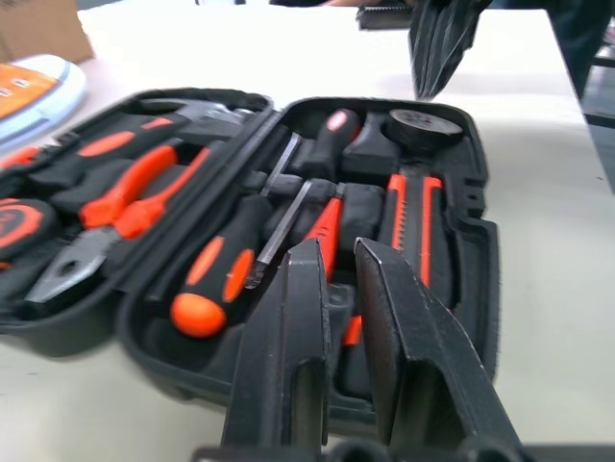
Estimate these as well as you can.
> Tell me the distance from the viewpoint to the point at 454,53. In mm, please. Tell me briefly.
The point at 454,53 has a depth from the camera of 205 mm.
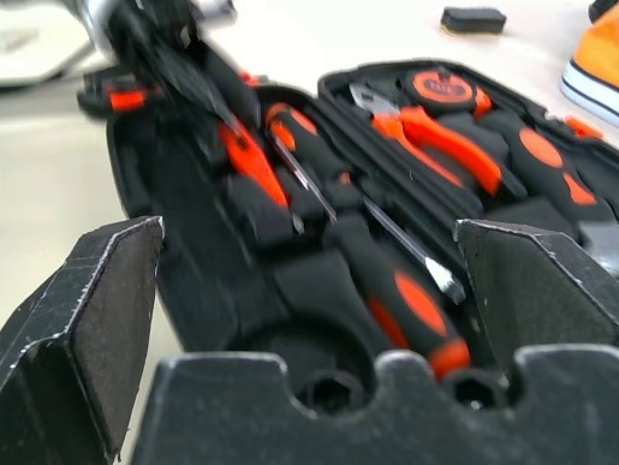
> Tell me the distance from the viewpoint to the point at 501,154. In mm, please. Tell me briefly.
The point at 501,154 has a depth from the camera of 299 mm.
